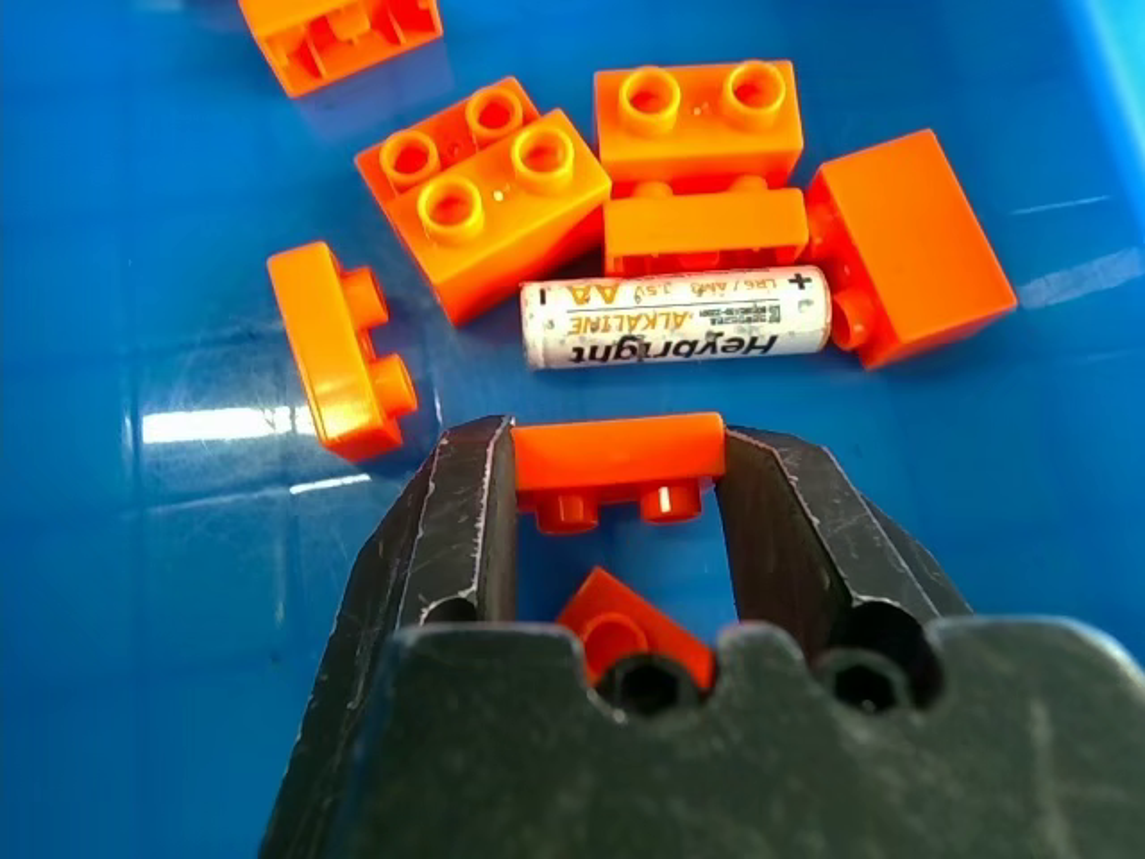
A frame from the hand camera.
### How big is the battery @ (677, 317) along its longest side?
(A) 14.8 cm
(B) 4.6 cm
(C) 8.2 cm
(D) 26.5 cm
B

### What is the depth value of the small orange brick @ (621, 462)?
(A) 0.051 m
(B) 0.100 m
B

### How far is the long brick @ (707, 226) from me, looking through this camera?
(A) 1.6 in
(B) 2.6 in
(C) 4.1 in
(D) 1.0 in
C

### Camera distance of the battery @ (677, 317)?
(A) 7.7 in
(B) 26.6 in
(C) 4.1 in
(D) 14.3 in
C

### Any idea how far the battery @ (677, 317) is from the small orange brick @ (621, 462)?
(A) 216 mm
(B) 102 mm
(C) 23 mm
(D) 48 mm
C

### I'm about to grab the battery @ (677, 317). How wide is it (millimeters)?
12 mm

